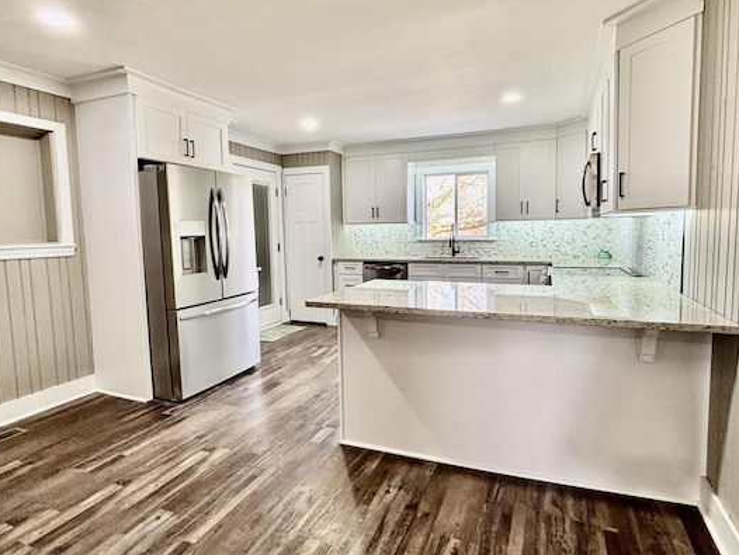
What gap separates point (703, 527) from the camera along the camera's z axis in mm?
1779

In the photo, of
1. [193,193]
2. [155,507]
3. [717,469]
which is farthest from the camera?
[193,193]

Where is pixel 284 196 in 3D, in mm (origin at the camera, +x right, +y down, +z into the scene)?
(-1167, -1130, 5862)

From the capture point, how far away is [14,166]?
3.13 meters

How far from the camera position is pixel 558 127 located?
4.62 m

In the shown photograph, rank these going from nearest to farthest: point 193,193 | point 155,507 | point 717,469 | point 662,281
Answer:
point 717,469
point 155,507
point 662,281
point 193,193

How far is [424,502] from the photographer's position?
205 cm

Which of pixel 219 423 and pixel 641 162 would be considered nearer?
pixel 641 162

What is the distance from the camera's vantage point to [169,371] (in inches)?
130

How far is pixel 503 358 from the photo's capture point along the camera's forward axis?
2203 mm

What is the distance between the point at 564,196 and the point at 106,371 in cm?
475

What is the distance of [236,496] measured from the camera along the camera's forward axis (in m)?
2.15

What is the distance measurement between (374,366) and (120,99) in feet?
8.71

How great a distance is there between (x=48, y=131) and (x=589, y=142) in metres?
4.43

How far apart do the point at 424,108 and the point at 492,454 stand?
3.07 m

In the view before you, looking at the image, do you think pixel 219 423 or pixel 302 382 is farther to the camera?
pixel 302 382

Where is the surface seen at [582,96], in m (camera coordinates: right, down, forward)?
(1.87, -1.60, 3.61)

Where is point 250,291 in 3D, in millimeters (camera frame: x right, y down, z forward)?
(-1109, 127, 4025)

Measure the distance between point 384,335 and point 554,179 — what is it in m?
3.31

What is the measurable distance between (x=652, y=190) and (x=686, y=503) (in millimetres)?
1491

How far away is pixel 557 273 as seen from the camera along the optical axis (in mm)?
3537

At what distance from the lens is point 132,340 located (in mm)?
3362

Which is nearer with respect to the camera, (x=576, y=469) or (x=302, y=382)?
(x=576, y=469)
